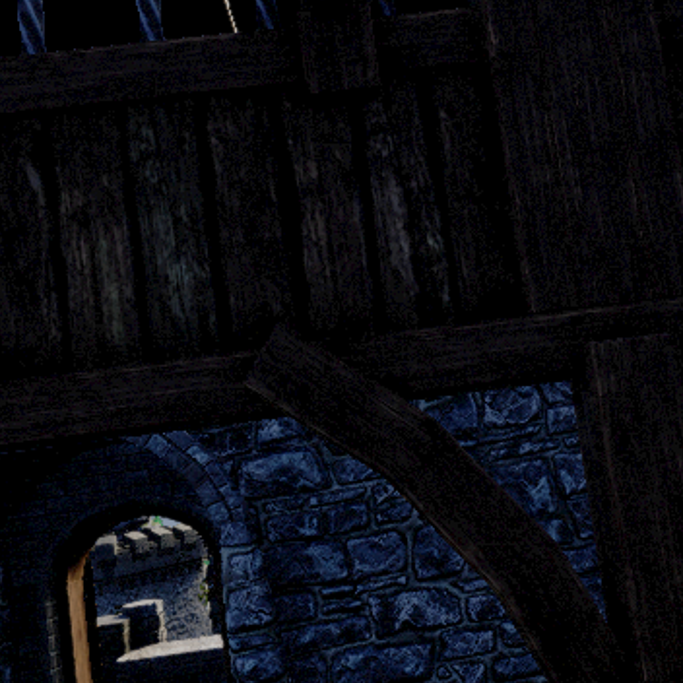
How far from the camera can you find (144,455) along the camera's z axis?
24.0 ft

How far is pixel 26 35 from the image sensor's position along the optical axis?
1950mm

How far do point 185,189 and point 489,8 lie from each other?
3.18 feet

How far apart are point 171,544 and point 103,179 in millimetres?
54882

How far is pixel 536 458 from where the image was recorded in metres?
5.68

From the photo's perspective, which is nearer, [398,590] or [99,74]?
[99,74]

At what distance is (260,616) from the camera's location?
5.30 m

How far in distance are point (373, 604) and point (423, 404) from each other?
1940 mm

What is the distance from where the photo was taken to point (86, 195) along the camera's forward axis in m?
1.83

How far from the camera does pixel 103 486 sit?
7249 mm

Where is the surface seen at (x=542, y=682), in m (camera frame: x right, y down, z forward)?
(1.86, 3.15, 5.20)

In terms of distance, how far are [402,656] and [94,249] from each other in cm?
490

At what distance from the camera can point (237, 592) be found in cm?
536

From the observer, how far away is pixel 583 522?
217 inches

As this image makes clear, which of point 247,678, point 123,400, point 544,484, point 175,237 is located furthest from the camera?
point 544,484

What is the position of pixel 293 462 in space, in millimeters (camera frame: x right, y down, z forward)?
(-438, 1178, 5837)

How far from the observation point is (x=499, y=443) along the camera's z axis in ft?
18.8

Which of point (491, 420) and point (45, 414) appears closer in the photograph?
point (45, 414)

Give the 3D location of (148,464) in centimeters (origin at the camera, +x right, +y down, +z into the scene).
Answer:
(-221, 147, 727)

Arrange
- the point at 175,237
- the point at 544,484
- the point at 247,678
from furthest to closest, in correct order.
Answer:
the point at 544,484 → the point at 247,678 → the point at 175,237

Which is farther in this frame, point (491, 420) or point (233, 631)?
point (491, 420)

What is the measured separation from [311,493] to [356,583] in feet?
3.07

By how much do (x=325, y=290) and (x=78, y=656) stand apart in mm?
7133
